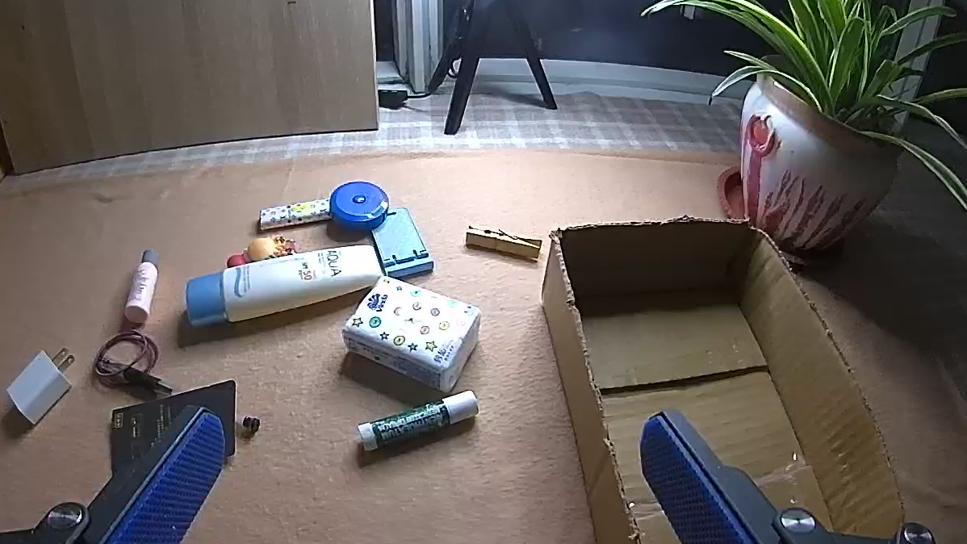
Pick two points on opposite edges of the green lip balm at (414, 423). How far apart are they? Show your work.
Real size: about 7.1 cm
Edges: (361, 440), (477, 403)
Apparent size = sqrt((477 - 361)^2 + (440 - 403)^2) = 122 px
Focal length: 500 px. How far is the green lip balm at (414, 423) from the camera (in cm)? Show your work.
Distance = focal length * real size / apparent size = 500 * 7.1 / 122 = 29.1 cm
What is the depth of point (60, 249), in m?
0.41
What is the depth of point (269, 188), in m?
0.47
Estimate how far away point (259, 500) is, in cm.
25.4
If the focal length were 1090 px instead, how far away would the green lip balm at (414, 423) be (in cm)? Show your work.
Distance = focal length * real size / apparent size = 1090 * 7.1 / 122 = 63.4 cm
